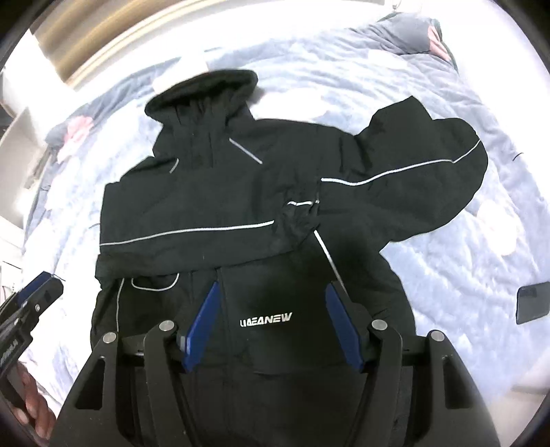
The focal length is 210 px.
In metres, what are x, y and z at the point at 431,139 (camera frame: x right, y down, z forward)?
(0.244, -0.140, 0.240)

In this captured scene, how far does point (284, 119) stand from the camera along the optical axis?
36.4cm

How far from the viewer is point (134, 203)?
0.352 meters

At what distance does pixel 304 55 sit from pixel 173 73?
44.8 centimetres

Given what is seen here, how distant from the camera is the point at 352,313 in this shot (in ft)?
0.275

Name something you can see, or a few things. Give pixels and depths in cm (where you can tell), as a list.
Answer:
- white logo [265, 319]: 24.9 cm
- dark phone [532, 302]

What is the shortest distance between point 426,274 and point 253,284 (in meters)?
0.249

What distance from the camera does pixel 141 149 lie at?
1.407 ft

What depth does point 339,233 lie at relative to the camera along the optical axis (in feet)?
0.889

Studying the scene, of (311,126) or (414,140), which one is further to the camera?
(311,126)

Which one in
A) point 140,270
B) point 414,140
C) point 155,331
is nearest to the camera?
point 155,331

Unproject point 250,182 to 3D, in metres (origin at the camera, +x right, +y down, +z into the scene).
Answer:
(-0.039, -0.074, 0.328)

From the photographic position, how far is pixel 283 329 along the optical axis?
0.240m

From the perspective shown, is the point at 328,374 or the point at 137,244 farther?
the point at 137,244

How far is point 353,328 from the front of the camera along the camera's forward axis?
75mm

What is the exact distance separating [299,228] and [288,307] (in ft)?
0.350

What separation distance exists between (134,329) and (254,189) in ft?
0.990

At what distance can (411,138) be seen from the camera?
0.817 feet
